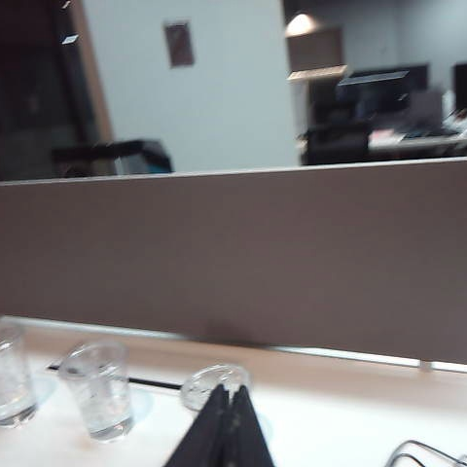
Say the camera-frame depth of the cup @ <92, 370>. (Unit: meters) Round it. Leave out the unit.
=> 0.65
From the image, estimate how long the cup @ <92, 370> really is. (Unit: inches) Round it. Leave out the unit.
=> 6
